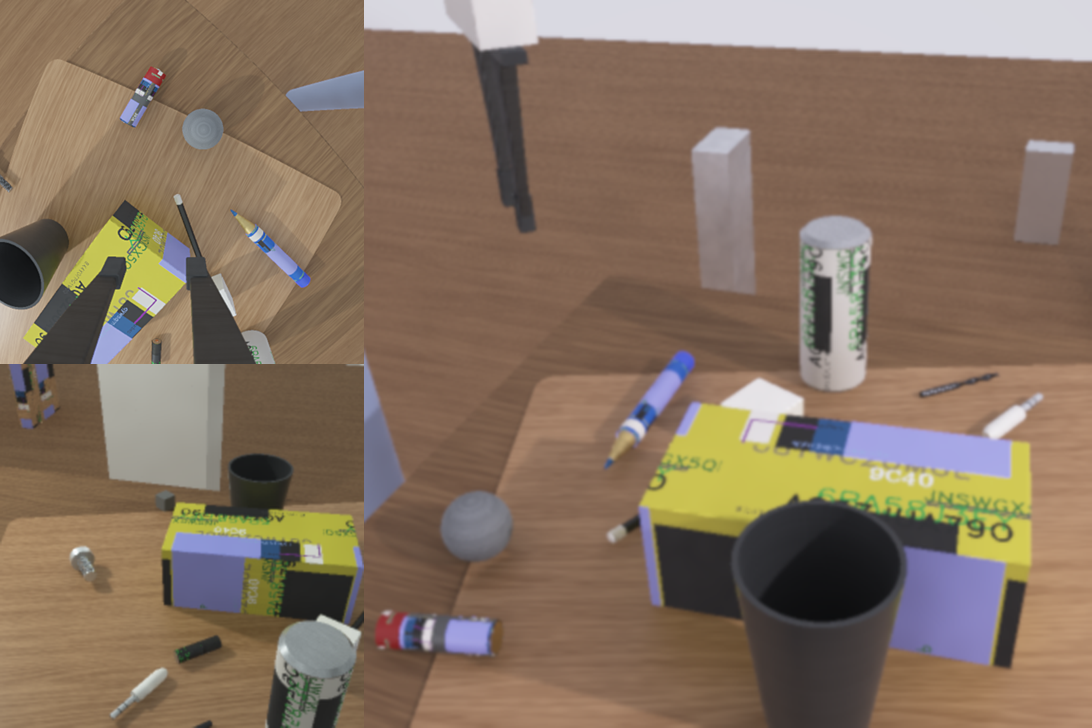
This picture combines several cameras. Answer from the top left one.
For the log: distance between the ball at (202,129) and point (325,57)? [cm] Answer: 110.8 cm.
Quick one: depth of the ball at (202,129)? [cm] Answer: 33.3 cm.
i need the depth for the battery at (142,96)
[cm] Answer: 35.1 cm.
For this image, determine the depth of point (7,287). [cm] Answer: 32.5 cm.
